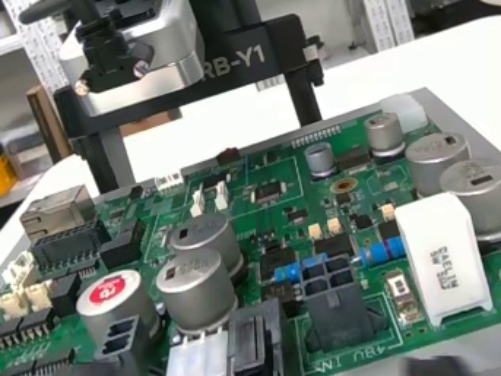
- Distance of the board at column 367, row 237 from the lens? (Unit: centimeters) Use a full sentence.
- The distance from the camera to the board at column 367, row 237 is 17.7 centimeters.
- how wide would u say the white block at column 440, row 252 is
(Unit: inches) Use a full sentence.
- The white block at column 440, row 252 is approximately 0.6 inches in width.
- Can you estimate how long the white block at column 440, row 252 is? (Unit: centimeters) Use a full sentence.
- The overall length of the white block at column 440, row 252 works out to 2.8 centimeters.
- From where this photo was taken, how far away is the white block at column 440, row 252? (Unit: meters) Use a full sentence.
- The distance from the camera to the white block at column 440, row 252 is 0.128 meters.
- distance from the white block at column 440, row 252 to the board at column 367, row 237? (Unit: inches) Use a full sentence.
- The distance of the white block at column 440, row 252 from the board at column 367, row 237 is about 2.0 inches.
